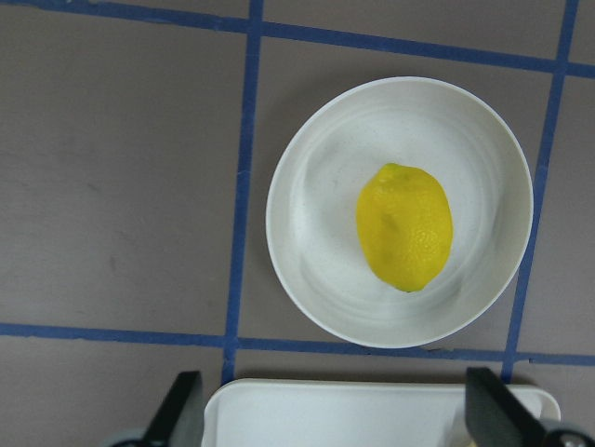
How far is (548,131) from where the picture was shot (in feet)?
1.108

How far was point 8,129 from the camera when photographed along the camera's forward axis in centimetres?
30.4

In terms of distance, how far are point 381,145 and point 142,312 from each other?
224 millimetres

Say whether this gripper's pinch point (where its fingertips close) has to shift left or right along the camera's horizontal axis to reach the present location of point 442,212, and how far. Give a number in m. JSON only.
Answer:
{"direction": "right", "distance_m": 0.080}

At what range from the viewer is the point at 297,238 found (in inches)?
12.89

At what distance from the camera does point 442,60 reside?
0.321 m

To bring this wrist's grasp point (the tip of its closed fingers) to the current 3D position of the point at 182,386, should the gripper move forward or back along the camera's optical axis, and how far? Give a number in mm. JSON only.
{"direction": "back", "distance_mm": 26}

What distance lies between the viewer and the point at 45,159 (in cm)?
31.0

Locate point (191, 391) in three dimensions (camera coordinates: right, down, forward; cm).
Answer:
(-3.3, 5.2, 13.3)

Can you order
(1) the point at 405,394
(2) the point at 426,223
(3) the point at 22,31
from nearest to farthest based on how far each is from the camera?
(2) the point at 426,223, (3) the point at 22,31, (1) the point at 405,394

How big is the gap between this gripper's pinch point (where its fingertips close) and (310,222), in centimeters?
17.9

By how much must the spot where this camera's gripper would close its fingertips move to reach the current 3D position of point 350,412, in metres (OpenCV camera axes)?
(0.031, 0.101, 0.204)

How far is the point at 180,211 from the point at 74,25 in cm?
14.6

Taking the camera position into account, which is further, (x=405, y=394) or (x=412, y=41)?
(x=405, y=394)

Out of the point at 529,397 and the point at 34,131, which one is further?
the point at 529,397

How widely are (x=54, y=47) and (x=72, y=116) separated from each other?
4.8cm

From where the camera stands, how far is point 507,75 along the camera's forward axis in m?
0.327

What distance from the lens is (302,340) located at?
1.154ft

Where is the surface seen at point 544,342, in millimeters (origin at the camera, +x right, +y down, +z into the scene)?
(211, 102, 371)

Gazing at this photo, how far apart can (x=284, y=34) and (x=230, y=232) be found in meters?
0.149

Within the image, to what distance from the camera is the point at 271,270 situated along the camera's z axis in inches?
13.35

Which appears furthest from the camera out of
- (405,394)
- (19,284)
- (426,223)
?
(405,394)

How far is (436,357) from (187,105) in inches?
11.15

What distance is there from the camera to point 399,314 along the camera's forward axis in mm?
345

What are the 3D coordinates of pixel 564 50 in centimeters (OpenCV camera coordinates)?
(20.2, -13.1, 32.7)

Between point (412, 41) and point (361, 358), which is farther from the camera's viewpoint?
point (361, 358)

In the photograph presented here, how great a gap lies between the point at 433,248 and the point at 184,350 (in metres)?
0.208
